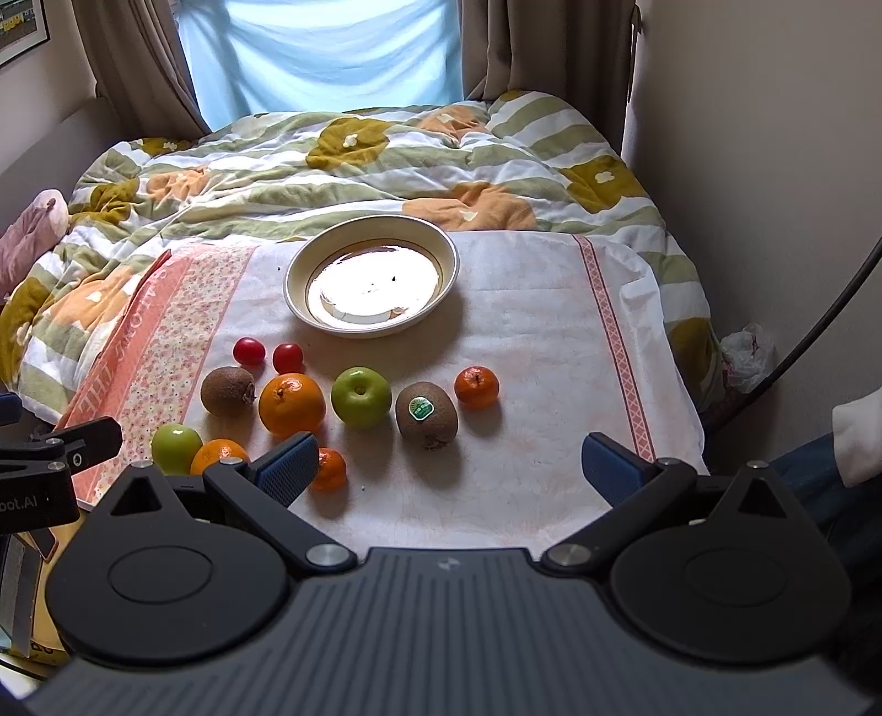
if the fingers only open to 3 in, is the brown fuzzy kiwi at (427, 418) narrow enough for them?
[A] No
[B] Yes
B
Assuming the small green apple at (176, 443) stays put, should the white bowl at (375, 274) be carried down or up in the picture to reach it?
[A] up
[B] down
B
Relative to the white bowl at (375, 274), is the brown fuzzy kiwi at (427, 418) closer to or farther from the camera?
[A] closer
[B] farther
A
In image coordinates, is the brown fuzzy kiwi at (427, 418) located right or left of the small green apple at (176, 443)?
[A] right
[B] left
A
Relative to where the small green apple at (176, 443) is, is the white bowl at (375, 274) farther from the lens or closer to it?
[A] closer
[B] farther
B
